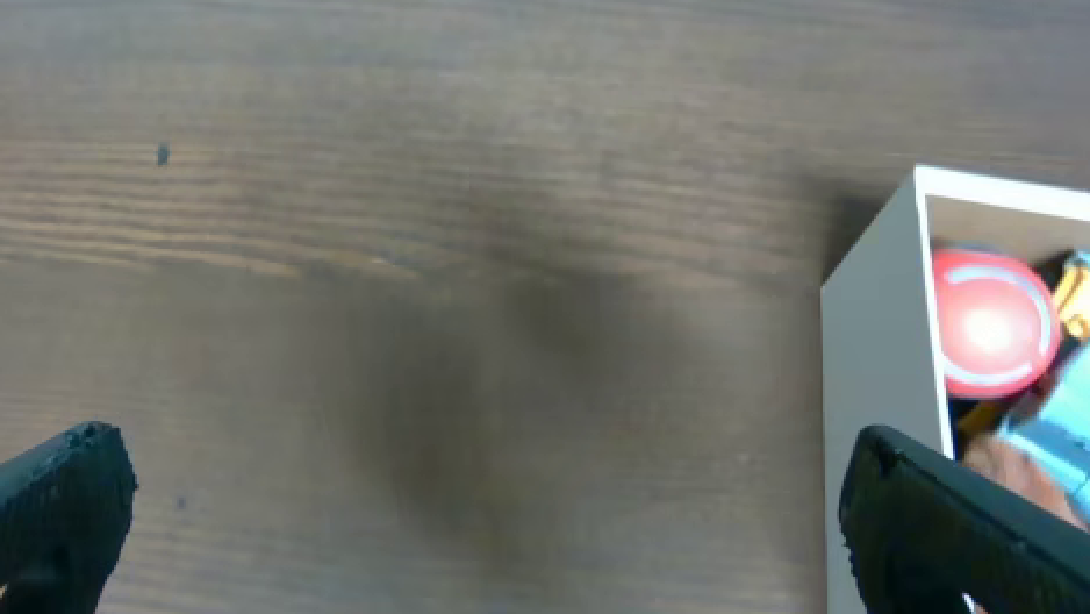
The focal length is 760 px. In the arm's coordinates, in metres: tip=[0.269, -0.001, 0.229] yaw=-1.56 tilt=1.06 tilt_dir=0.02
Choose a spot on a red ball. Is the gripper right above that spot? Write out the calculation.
Red ball: at (993, 301)
Going straight down, the gripper lands: below the picture
Gap right in the picture ≈ 0.186 m
Gap up in the picture ≈ 0.096 m
Picture right, in the arm's axes = (cos(yaw), sin(yaw)) = (cos(-1.56), sin(-1.56)) = (0.011, -1.000)
Picture up, in the arm's axes = (-sin(yaw), cos(yaw)) = (1.000, 0.011)
Move = gap right · picture right + gap up · picture up = 0.186 · (0.011, -1.000) + 0.096 · (1.000, 0.011) = (0.098, -0.185) m
New position = tip + move = (0.269, -0.001) + (0.098, -0.185) = (0.367, -0.186) m
Distance to move = √(0.098² + (-0.185)²) = 0.209 m
Lined up (within 0.02 m)? 0.209 ≥ 0.02, so no
